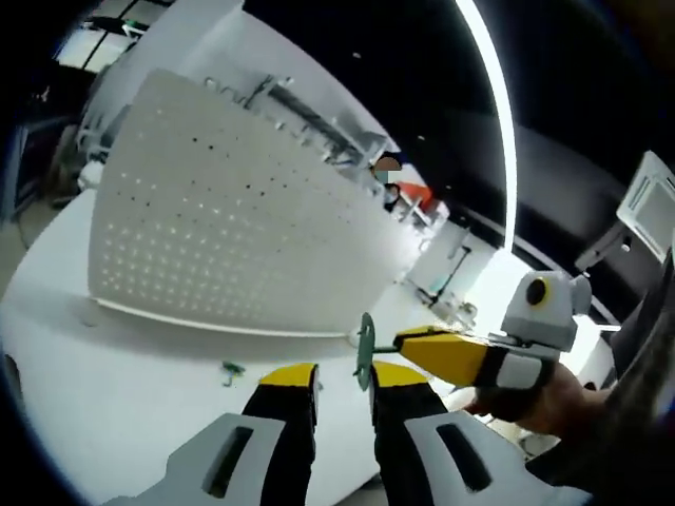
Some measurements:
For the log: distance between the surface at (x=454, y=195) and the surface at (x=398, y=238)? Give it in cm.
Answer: 430 centimetres
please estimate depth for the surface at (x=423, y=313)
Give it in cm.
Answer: 166 centimetres
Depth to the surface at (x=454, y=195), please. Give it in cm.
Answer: 405 centimetres
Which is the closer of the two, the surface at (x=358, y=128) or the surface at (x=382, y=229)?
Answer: the surface at (x=382, y=229)
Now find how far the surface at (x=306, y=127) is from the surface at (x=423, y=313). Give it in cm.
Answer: 251 centimetres
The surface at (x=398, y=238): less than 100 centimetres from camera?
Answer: yes
